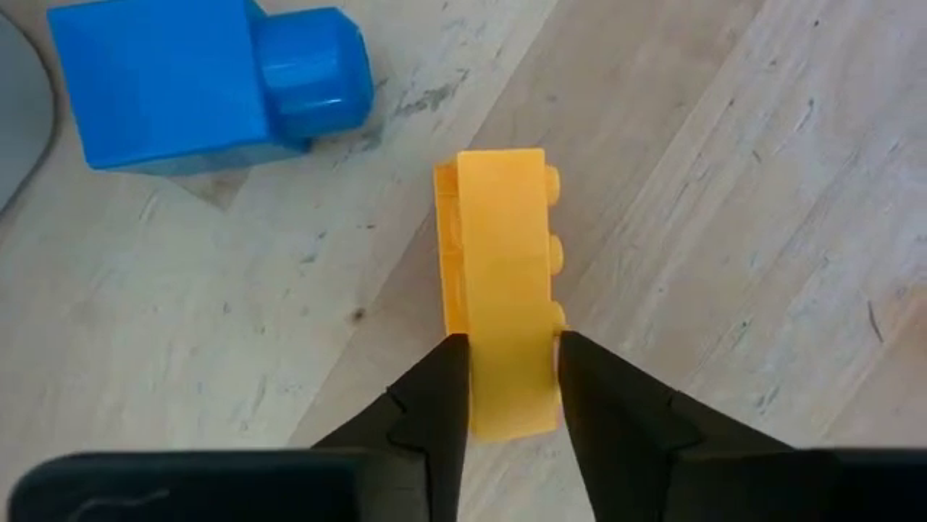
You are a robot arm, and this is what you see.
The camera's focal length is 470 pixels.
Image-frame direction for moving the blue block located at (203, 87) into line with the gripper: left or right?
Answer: right
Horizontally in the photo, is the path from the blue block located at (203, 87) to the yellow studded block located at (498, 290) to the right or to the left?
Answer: right
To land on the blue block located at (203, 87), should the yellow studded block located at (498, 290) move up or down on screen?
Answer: up
